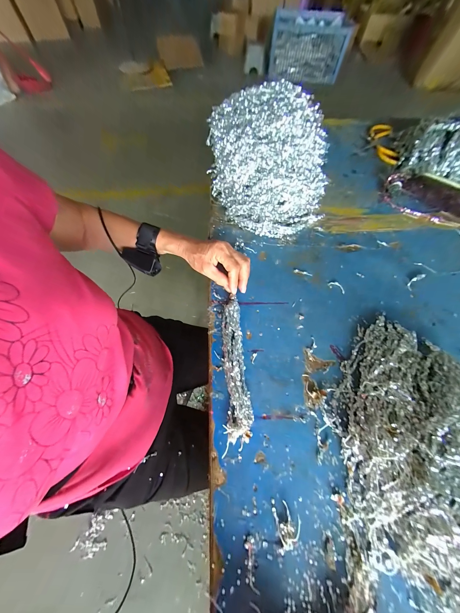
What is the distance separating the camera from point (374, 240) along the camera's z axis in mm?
443

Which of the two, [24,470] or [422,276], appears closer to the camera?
[24,470]

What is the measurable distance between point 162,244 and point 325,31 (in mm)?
2579

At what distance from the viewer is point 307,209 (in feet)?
1.49

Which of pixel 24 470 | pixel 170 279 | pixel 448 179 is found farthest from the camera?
pixel 170 279

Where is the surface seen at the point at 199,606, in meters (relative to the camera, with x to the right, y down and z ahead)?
(-0.099, 0.980, 0.684)

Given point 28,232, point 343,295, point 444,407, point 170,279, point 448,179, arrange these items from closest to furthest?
point 28,232
point 444,407
point 343,295
point 448,179
point 170,279

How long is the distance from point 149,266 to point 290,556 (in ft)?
1.40

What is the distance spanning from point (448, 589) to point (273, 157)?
58.6 centimetres

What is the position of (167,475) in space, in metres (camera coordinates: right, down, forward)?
(-0.120, 0.328, 0.407)

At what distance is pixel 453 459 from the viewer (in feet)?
0.72

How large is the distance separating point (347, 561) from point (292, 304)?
12.42 inches

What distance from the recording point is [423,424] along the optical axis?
25.0 cm

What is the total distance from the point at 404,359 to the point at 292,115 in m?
0.42

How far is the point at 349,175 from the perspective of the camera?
0.55 metres

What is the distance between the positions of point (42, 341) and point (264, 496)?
0.29 meters

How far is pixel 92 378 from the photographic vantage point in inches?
8.80

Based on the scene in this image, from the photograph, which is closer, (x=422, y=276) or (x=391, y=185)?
(x=422, y=276)

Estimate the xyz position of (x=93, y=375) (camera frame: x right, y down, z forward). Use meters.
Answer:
(-0.146, 0.074, 0.225)

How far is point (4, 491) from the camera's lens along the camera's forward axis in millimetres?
160

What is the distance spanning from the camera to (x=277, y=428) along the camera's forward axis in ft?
0.93

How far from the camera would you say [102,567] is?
69.5 cm

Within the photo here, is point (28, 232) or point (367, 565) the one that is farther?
point (367, 565)
